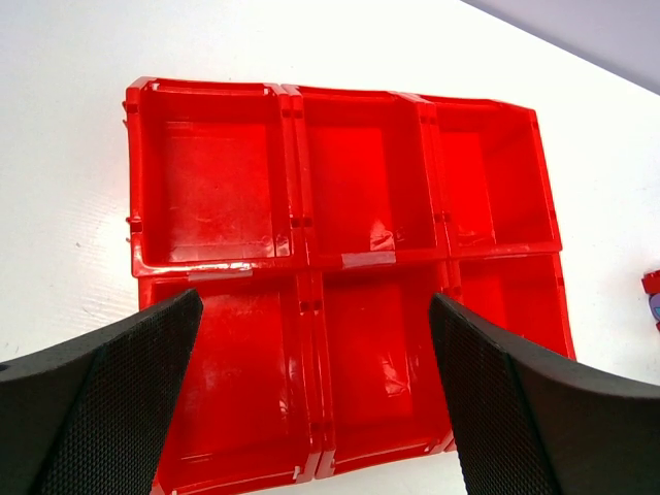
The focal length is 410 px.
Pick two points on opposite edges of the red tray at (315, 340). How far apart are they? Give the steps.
Physical size ≈ 35.1 cm
Edge pixels: (139, 290), (559, 249)
Size in pixels = √((559 − 139)² + (290 − 249)²) = 422 px
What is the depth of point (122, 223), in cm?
35.0
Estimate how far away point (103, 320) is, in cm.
33.6
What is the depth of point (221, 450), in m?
0.338
